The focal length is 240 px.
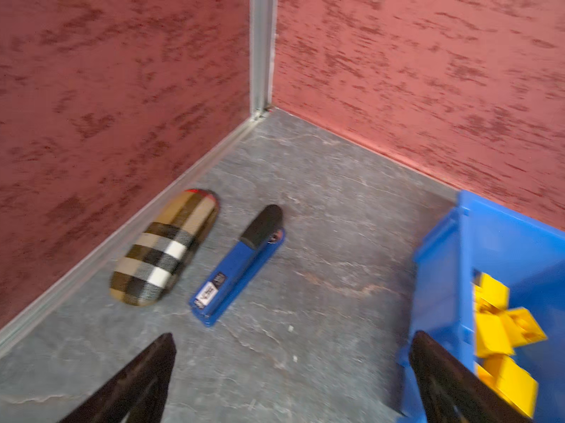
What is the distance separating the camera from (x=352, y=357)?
0.271 meters

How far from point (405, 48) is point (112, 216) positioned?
51.8 centimetres

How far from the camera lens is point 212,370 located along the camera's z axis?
0.252m

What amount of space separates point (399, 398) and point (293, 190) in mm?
291

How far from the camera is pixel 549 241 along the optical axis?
262 mm

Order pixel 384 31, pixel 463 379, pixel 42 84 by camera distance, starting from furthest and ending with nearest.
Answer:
1. pixel 384 31
2. pixel 42 84
3. pixel 463 379

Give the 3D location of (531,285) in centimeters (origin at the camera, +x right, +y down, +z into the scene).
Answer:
(32.5, 9.0, 29.7)

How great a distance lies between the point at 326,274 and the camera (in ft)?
1.067

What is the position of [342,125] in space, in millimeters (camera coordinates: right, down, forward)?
(135, -179, 524)

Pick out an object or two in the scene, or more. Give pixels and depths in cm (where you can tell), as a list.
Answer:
- plaid glasses case (165, 249)
- blue stapler (240, 263): 27.3 cm

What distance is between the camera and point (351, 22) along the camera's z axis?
0.395 m

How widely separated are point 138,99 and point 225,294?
26.1cm

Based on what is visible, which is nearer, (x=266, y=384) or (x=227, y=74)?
(x=266, y=384)

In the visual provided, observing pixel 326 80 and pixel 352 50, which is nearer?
pixel 352 50

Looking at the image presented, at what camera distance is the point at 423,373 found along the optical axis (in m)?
0.084

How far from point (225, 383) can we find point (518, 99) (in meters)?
0.535

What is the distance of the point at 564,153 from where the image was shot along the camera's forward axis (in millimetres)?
356

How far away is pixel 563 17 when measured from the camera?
0.276m
